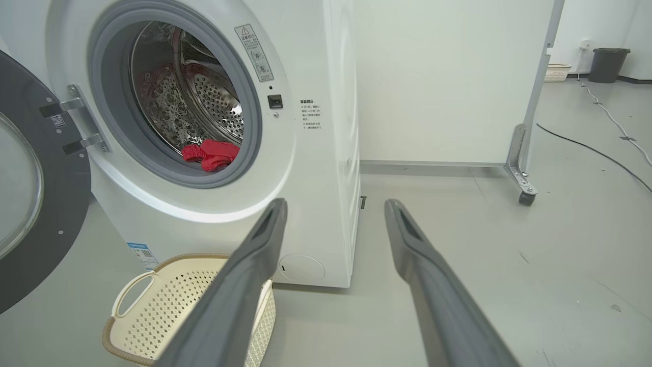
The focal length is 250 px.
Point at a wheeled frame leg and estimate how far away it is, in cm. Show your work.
Position in the image: (512, 166)
Opposite edges: (513, 134), (525, 205)
Apparent span = sqrt((525 - 513)**2 + (205 - 134)**2) = 72 px
Actual span ~ 25.9 cm
Distance = focal length * actual span / apparent span = 250 * 25.9 / 72 = 89.9 cm
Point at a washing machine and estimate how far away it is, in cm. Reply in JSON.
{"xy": [116, 60], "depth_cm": 44.3}
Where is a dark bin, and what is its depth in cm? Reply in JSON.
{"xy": [598, 75], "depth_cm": 224.3}
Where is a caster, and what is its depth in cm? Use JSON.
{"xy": [526, 199], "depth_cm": 81.3}
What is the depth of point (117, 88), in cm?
47.2
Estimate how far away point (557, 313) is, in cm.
50.0
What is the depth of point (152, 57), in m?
0.636
